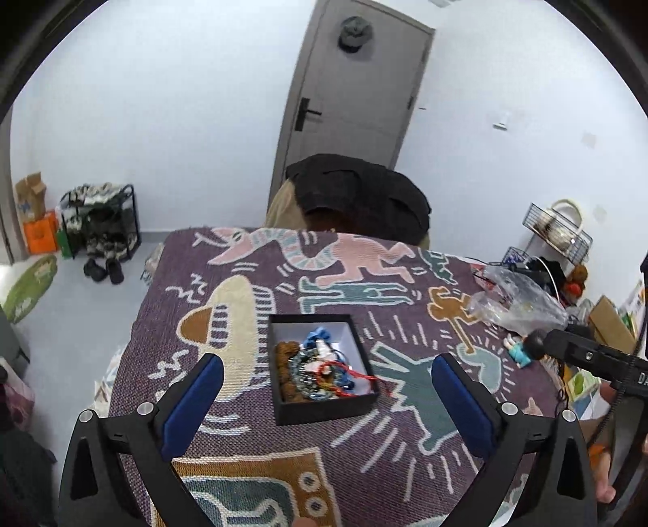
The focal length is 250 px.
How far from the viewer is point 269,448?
8.21 inches

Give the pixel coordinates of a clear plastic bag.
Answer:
(514, 300)

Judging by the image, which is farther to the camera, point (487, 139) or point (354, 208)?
point (487, 139)

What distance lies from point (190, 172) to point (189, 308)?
58.02 inches

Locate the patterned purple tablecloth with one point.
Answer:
(259, 430)

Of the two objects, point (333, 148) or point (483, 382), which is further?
point (333, 148)

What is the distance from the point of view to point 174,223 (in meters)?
1.553

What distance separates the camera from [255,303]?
0.369m

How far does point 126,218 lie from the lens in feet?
4.122

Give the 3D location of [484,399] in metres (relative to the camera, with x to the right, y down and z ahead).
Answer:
(0.058, 0.043, 0.070)

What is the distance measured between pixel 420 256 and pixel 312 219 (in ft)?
1.006

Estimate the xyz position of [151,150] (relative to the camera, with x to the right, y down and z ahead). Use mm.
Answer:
(-1144, -861, 1161)

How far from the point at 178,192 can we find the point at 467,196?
178.9cm

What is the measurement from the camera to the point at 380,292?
0.467 m

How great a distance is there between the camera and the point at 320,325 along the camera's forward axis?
31.0cm

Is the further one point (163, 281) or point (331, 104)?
point (331, 104)

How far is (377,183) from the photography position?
72.4 cm

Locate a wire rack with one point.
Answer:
(563, 231)

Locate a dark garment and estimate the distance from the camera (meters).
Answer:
(361,195), 0.716 meters

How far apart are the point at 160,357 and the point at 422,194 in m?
0.856

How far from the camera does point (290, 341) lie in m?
0.294

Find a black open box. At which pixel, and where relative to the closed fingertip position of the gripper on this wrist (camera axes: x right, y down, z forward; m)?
(324, 410), offset (-0.001, 0.092, 0.094)
